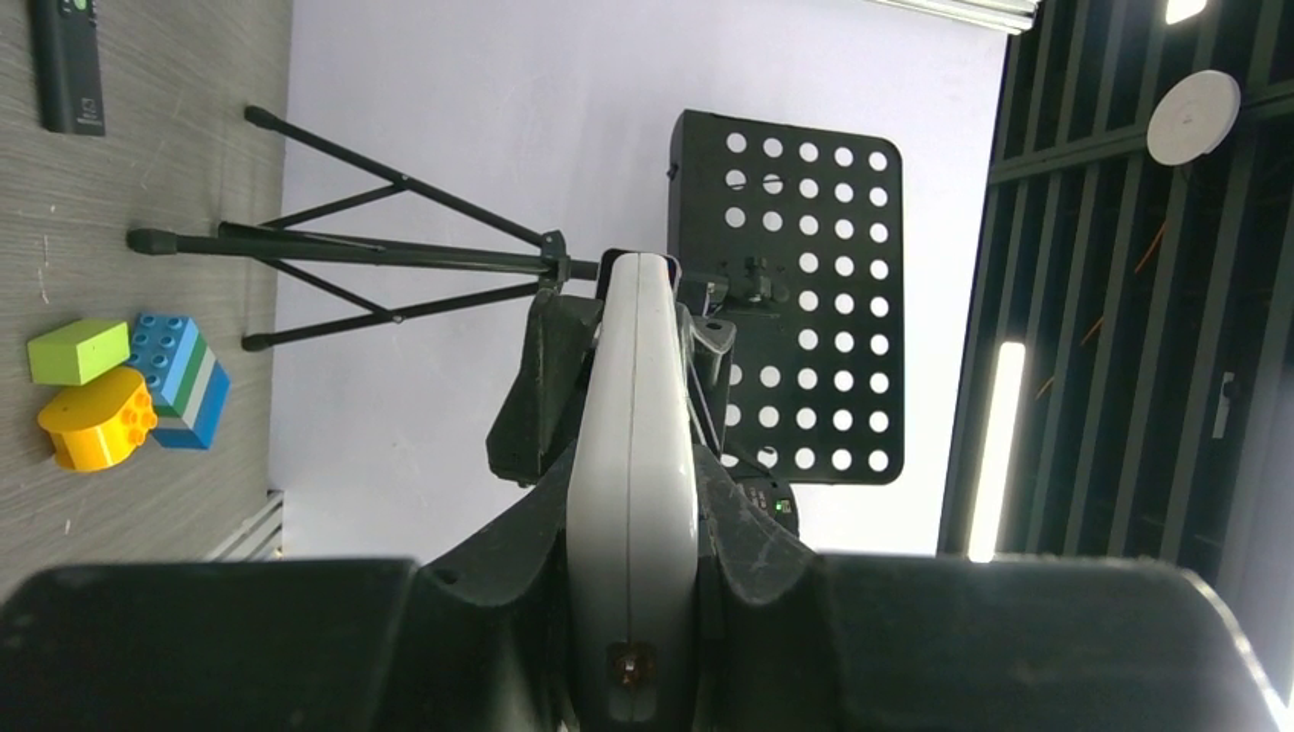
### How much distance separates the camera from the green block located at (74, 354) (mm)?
approximately 367 mm

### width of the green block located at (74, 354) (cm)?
approximately 3.4 cm

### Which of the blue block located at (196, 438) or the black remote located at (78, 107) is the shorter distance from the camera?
the black remote

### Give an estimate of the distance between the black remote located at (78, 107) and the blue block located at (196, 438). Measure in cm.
approximately 24.5 cm

